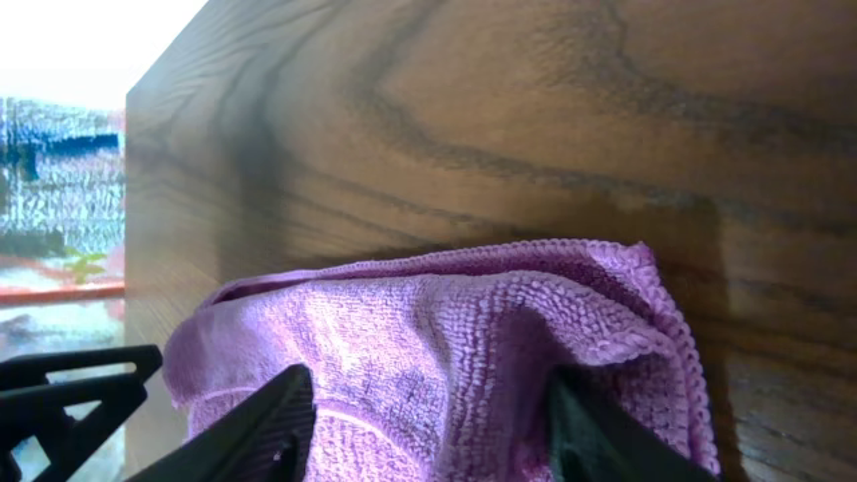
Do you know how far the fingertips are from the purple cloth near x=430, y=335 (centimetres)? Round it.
2
